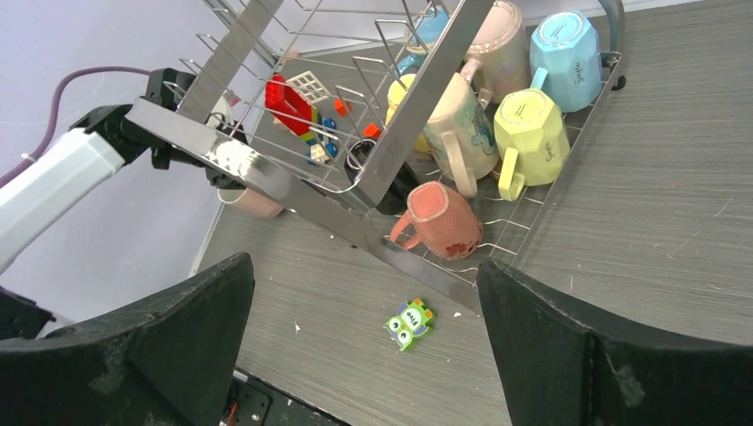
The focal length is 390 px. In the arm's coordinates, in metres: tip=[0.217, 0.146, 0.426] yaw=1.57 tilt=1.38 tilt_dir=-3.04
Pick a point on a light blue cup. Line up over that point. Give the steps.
Light blue cup: at (566, 52)
Spot straight below the gripper: (525, 367)
Offset right in the image: about 0.126 m
Offset up in the image: about 0.318 m
Image right, in the arm's axes = (cos(yaw), sin(yaw)) = (cos(1.57), sin(1.57)) = (0.001, 1.000)
Image up, in the arm's axes = (-sin(yaw), cos(yaw)) = (-1.000, 0.001)
Move = offset right * image right + offset up * image up = 0.126 * (0.001, 1.000) + 0.318 * (-1.000, 0.001) = (-0.318, 0.126) m
New position = tip + move = (0.217, 0.146) + (-0.318, 0.126) = (-0.101, 0.272) m
Length of the move = sqrt((-0.318)^2 + 0.126^2) = 0.342 m
Lined up before moving (within 0.02 m)? 0.342 >= 0.02, so no
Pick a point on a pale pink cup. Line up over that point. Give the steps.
Pale pink cup: at (443, 219)
Spot straight below the gripper: (525, 367)
Offset right in the image: about -0.043 m
Offset up in the image: about 0.152 m
Image right, in the arm's axes = (cos(yaw), sin(yaw)) = (cos(1.57), sin(1.57)) = (0.001, 1.000)
Image up, in the arm's axes = (-sin(yaw), cos(yaw)) = (-1.000, 0.001)
Move = offset right * image right + offset up * image up = -0.043 * (0.001, 1.000) + 0.152 * (-1.000, 0.001) = (-0.152, -0.043) m
New position = tip + move = (0.217, 0.146) + (-0.152, -0.043) = (0.065, 0.103) m
Length of the move = sqrt((-0.152)^2 + (-0.043)^2) = 0.158 m
Lined up before moving (within 0.02 m)? 0.158 >= 0.02, so no
